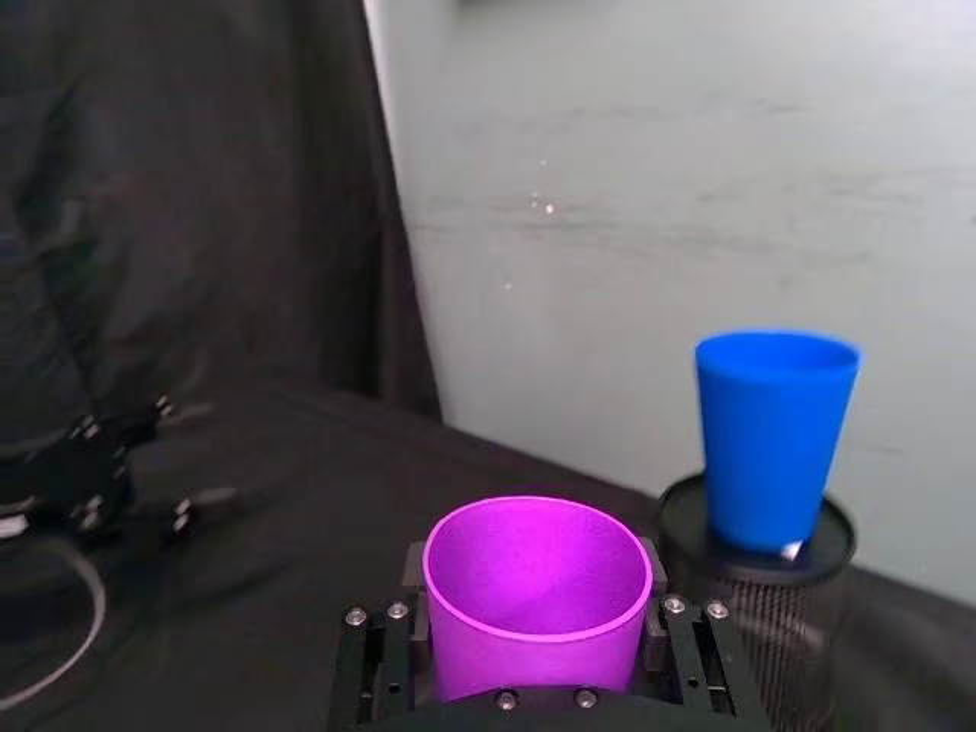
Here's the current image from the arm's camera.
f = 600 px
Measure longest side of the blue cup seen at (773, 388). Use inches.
3.8 inches

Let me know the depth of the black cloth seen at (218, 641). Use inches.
14.1 inches

